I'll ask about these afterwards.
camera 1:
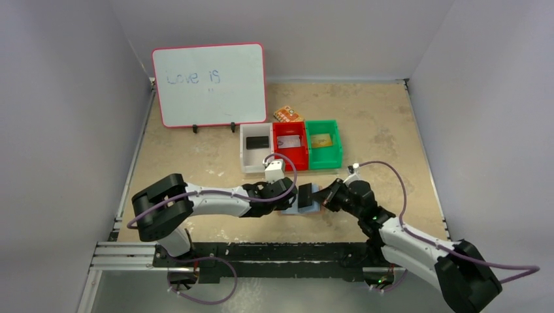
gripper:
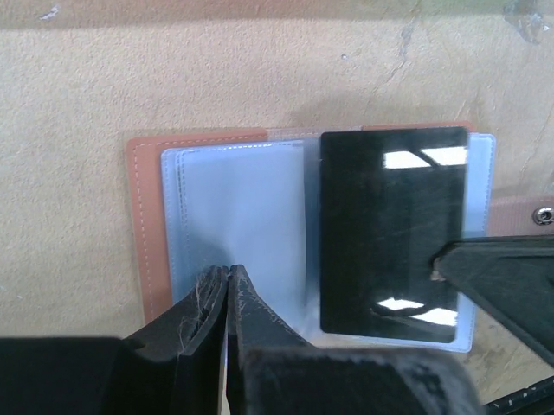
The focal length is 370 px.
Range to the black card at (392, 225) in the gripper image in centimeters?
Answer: 15.5
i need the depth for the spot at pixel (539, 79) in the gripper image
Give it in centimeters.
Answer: 22.6
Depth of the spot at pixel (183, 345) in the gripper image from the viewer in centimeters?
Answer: 6.9
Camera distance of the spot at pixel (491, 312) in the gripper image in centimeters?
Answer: 14.2
